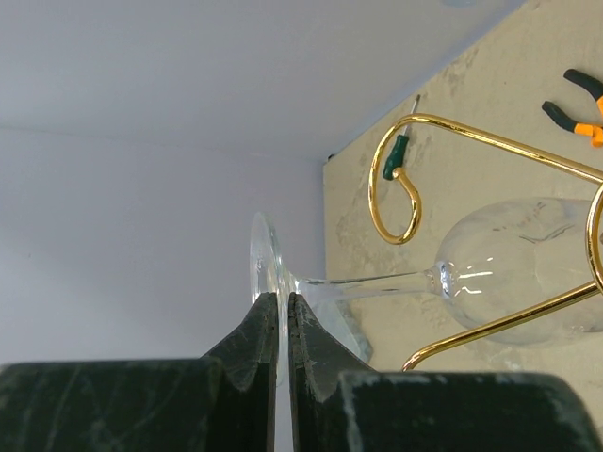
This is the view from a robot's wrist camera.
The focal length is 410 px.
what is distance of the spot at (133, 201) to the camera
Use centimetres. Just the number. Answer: 95
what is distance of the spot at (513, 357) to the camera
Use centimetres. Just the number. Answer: 52
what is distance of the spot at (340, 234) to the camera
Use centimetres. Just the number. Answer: 101
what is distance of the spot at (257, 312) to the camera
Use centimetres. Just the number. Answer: 12
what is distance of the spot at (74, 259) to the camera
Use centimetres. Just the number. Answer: 89
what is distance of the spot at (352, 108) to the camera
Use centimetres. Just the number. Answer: 83
